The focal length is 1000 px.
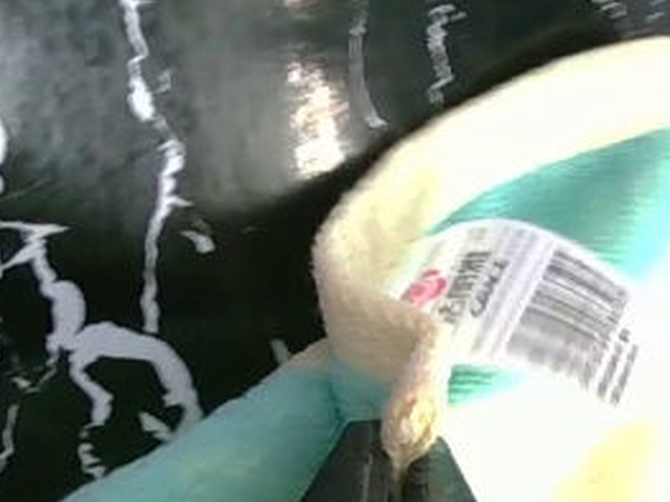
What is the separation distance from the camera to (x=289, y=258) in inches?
6.27

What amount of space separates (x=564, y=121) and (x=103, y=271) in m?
0.084

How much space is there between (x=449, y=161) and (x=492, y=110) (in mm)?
12

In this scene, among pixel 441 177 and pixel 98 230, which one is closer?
pixel 98 230

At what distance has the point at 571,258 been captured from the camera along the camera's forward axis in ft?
0.615

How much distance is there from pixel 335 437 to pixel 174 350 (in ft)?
0.092

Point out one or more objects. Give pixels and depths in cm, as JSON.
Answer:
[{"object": "barcode label", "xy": [528, 307], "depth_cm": 18.5}]

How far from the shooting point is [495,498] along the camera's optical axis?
19.2cm

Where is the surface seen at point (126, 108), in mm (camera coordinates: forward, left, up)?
(138, 28, 19)

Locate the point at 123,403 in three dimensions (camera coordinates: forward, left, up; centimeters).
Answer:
(15.1, 3.1, -2.3)

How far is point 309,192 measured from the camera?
0.158 metres

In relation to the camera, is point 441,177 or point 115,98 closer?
point 115,98

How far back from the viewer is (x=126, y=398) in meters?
0.151

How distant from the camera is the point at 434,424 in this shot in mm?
134

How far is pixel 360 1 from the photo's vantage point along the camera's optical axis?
0.153m

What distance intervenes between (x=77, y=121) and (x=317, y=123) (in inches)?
1.46

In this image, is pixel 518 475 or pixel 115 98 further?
pixel 518 475

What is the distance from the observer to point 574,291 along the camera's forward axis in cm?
19.0
